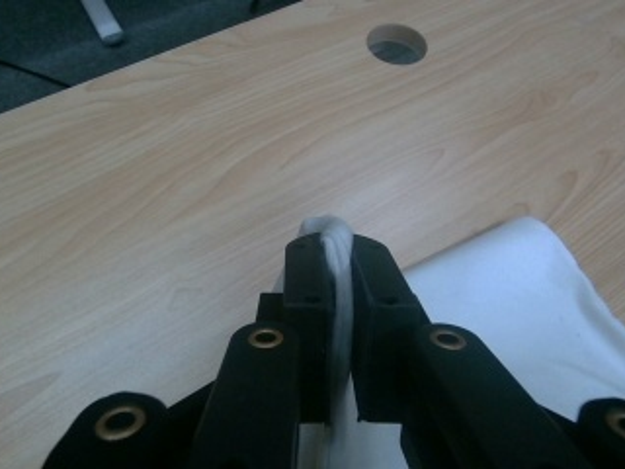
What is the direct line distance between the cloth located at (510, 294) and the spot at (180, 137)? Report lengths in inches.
9 in
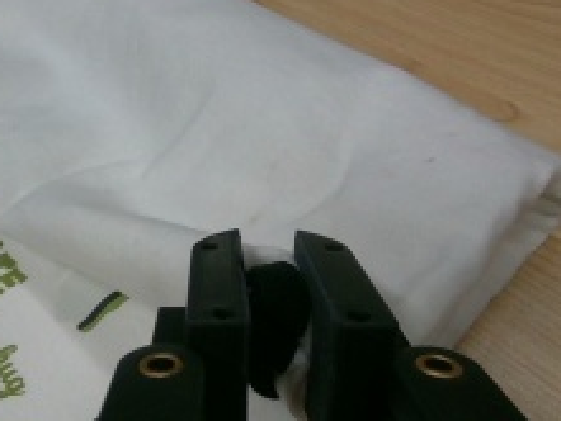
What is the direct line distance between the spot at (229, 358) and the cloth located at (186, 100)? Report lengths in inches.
5 in
